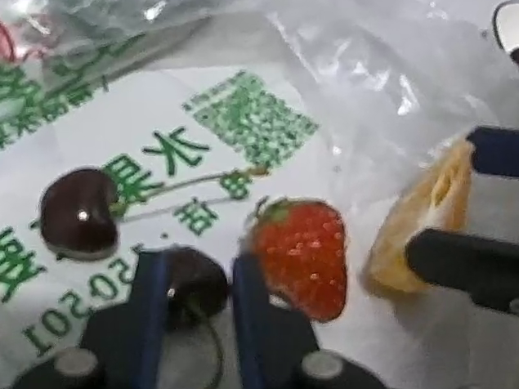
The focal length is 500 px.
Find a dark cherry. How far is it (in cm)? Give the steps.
Position in the image: (77, 223)
Edges: (78, 169), (78, 259)
Size in the image = 259 − 169 = 90 px
Actual size ≈ 2.8 cm
Distance from the camera = focal length × actual size ÷ size in the image = 500 × 2.8 ÷ 90 = 15.6 cm
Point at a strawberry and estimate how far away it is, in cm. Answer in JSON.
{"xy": [295, 238], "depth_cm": 14.1}
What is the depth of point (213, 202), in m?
0.180
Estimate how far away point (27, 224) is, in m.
0.162
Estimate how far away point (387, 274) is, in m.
0.154
